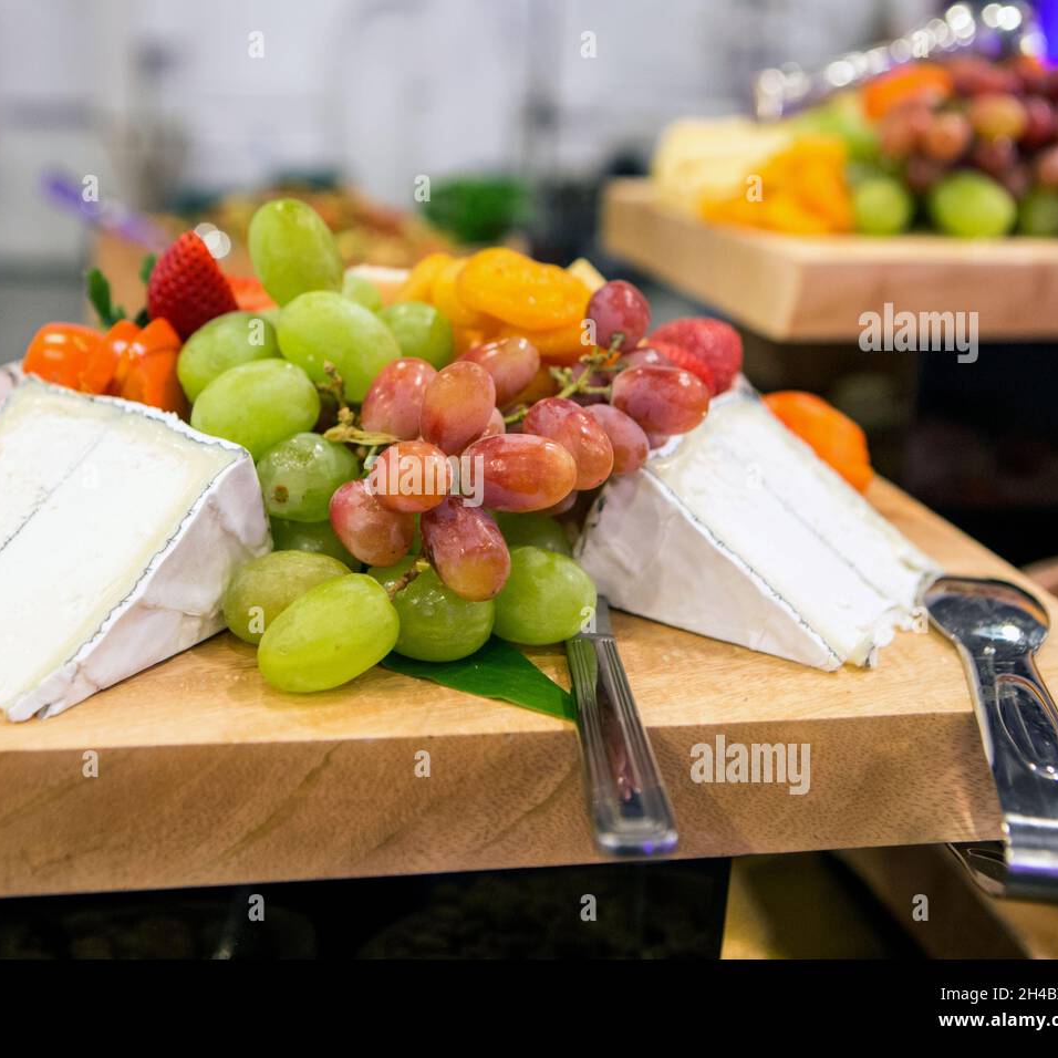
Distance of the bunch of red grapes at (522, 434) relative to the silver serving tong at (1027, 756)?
13.6 centimetres.
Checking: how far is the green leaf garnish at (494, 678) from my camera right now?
37.6 centimetres.
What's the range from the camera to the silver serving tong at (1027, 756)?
35.6 centimetres.
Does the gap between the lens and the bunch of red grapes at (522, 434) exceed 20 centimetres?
Yes.
